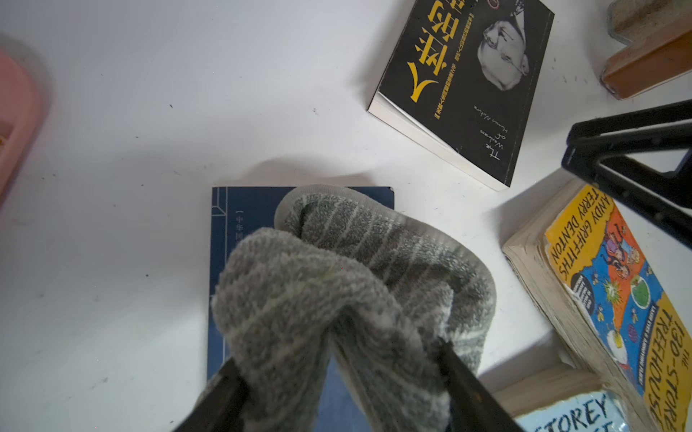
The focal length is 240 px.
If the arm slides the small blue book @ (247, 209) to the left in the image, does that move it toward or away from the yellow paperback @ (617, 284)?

Away from

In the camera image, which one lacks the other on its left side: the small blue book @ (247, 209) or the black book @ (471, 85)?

The small blue book

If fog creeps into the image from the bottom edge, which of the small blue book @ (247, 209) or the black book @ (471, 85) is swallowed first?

The small blue book

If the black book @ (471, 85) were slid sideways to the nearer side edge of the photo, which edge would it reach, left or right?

Right

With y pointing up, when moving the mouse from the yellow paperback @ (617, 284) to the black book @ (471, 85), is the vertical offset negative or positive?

Positive

